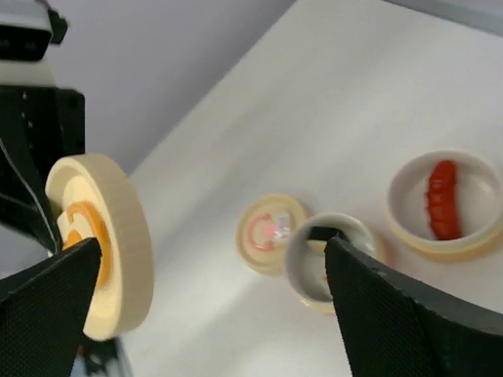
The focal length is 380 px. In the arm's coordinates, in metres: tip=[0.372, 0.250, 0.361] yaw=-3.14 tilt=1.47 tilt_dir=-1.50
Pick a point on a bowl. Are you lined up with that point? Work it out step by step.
Bowl: at (483, 197)
Going straight down, the gripper lands at: (391, 366)
Gap right in the image ≈ 0.131 m
Gap up in the image ≈ 0.145 m
Image right, in the arm's axes = (cos(yaw), sin(yaw)) = (cos(-3.14), sin(-3.14)) = (-1.000, -0.002)
Image up, in the arm's axes = (-sin(yaw), cos(yaw)) = (0.002, -1.000)
Move = gap right × image right + gap up × image up = 0.131 × (-1.000, -0.002) + 0.145 × (0.002, -1.000) = (-0.131, -0.145) m
Goal = tip + move = (0.372, 0.250) + (-0.131, -0.145) = (0.241, 0.105) m
Distance to move = √((-0.131)² + (-0.145)²) = 0.195 m
Lined up (within 0.02 m)? 0.195 ≥ 0.02, so no
